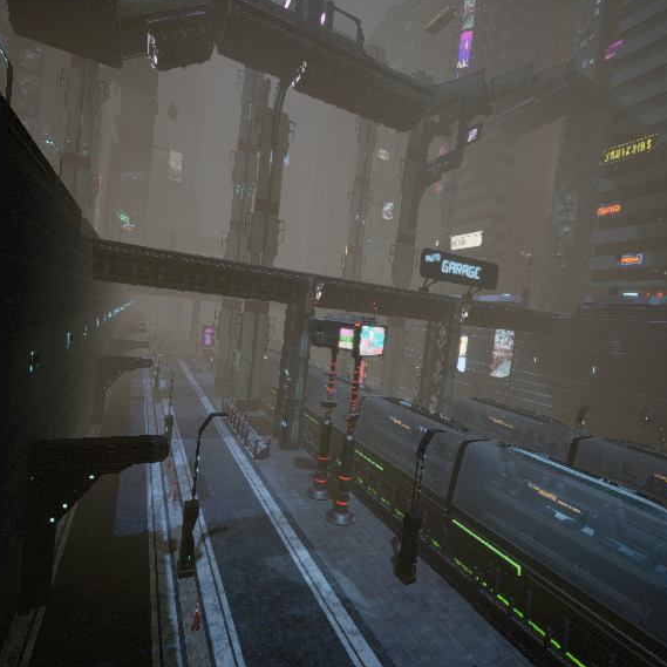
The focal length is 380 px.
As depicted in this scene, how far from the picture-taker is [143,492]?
18.2 meters

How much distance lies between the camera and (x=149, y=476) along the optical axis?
65.2ft

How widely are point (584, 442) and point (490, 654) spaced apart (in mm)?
11361

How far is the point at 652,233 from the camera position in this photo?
128 ft

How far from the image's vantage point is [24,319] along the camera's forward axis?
8.79m

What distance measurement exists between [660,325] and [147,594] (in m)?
37.7

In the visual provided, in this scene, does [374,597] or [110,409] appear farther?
[110,409]

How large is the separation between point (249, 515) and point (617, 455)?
3173 centimetres

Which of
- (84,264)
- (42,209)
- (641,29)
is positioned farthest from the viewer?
(641,29)

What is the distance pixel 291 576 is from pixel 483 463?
922cm

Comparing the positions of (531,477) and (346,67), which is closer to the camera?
(531,477)

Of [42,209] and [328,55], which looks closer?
[42,209]

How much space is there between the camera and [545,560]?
1348 centimetres

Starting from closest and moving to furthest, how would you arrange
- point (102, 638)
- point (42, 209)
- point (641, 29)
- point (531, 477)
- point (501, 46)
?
point (42, 209)
point (102, 638)
point (531, 477)
point (641, 29)
point (501, 46)

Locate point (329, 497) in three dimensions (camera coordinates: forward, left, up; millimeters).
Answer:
(19771, 195, -8619)

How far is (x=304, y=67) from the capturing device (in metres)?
29.2

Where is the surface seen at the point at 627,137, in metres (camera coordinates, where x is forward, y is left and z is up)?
(42.01, -32.60, 21.71)

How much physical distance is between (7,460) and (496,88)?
152ft

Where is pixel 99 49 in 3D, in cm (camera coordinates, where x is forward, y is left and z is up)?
(2479, 1577, 1907)

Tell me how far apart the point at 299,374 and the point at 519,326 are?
22.4 m

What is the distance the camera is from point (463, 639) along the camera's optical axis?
1176 cm

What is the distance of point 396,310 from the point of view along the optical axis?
2889cm

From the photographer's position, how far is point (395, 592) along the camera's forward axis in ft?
44.1
